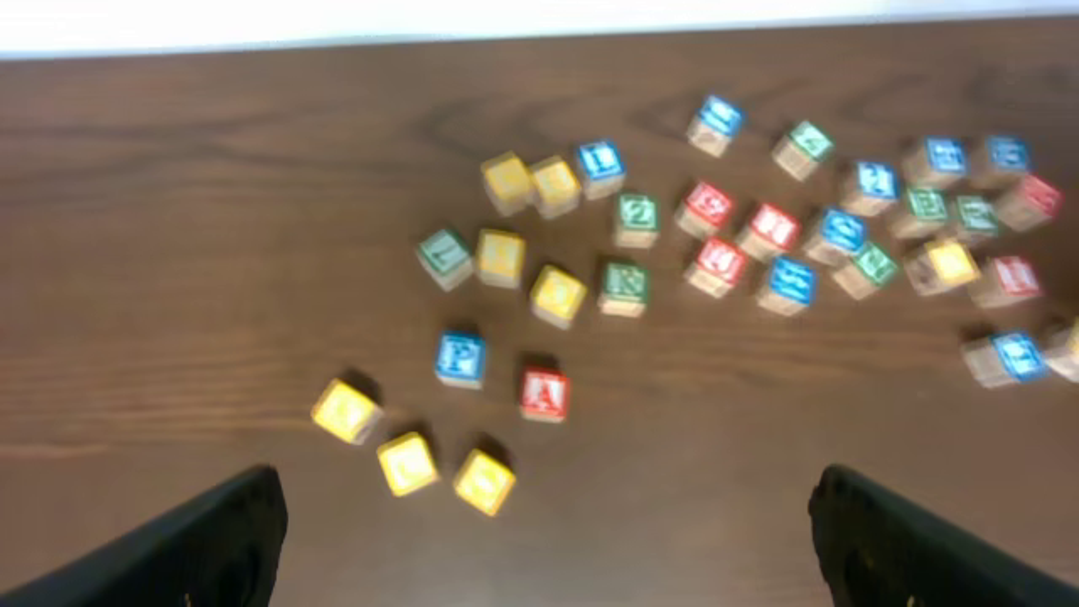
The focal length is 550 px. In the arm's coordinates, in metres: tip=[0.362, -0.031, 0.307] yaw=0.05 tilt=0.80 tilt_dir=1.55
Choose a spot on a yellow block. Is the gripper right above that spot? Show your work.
Yellow block: at (484, 481)
Where the gripper would land: (507, 497)
Gap right in the picture ≈ -0.017 m
Gap up in the picture ≈ 0.010 m
Picture right, in the arm's axes = (cos(yaw), sin(yaw)) = (cos(0.05), sin(0.05)) = (0.999, 0.050)
Picture up, in the arm's axes = (-sin(yaw), cos(yaw)) = (-0.050, 0.999)
Move = gap right · picture right + gap up · picture up = -0.017 · (0.999, 0.050) + 0.010 · (-0.050, 0.999) = (-0.017, 0.009) m
New position = tip + move = (0.362, -0.031) + (-0.017, 0.009) = (0.345, -0.022) m
Distance to move = √((-0.017)² + 0.009²) = 0.019 m
Lined up (within 0.02 m)? 0.019 < 0.02, so yes
